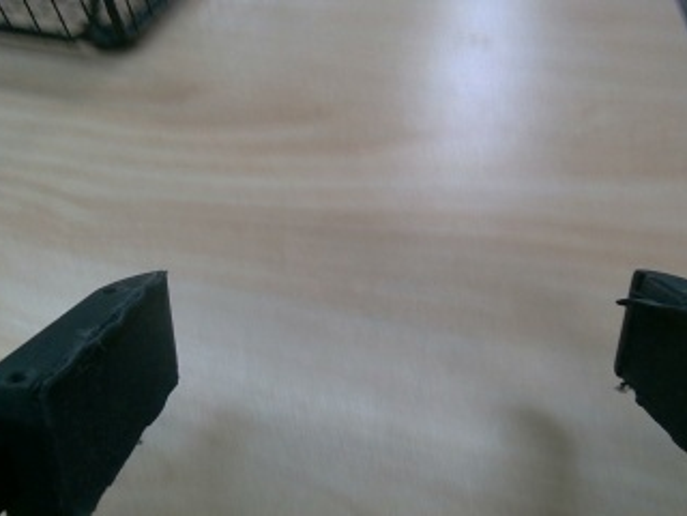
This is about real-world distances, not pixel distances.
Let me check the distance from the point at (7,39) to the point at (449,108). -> 19.4 cm
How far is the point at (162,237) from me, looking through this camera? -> 14.1 cm
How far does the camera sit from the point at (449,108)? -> 17.6 cm
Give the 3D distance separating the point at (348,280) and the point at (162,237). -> 5.8 cm
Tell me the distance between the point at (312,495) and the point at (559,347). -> 7.0 cm
